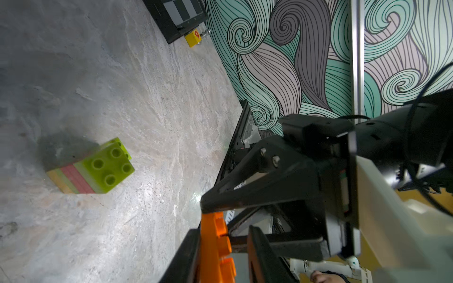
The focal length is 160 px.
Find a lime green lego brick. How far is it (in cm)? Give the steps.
Position in the image: (106, 167)
Endpoints: (95, 153), (117, 183)
Span in pixels = √((117 − 95)² + (183 − 153)²) = 37 px
Physical span ≈ 3.2 cm
Depth = focal length × physical span / span in pixels = 160 × 3.2 / 37 = 13.8 cm
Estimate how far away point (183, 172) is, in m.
0.360
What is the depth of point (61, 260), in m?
0.185
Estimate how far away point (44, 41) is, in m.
0.199
